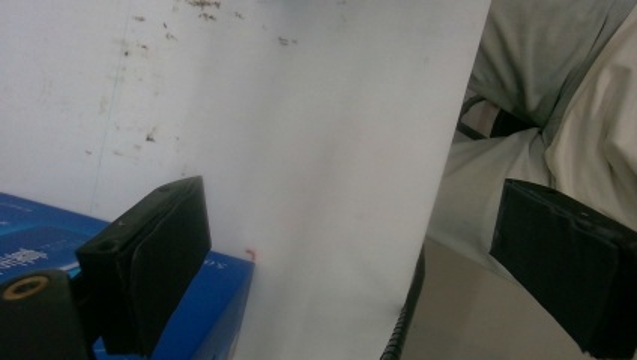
Question: Which is further into the scene, pixel (117, 185) or pixel (483, 227)?
Answer: Pixel (483, 227).

Question: If you measured straight from pixel (424, 210) to the white table cover at (301, 150) with a ruler, what would you get? (Unit: metres)
Answer: 0.121 m.

Question: What's the camera depth reading for the white table cover at (301, 150)? (Unit: metres)
Answer: 0.286 m.

Question: Estimate the true distance between pixel (576, 168) and pixel (57, 74). (Unit: metres)
Answer: 0.543 m.

Question: In three-dimensional space, how far apart are pixel (117, 185) and pixel (42, 164)? (Unit: metres)
Answer: 0.071 m.

Question: What is the distance between pixel (197, 135) and pixel (483, 227), measured point to point? (Unit: metres)
Answer: 0.356 m.

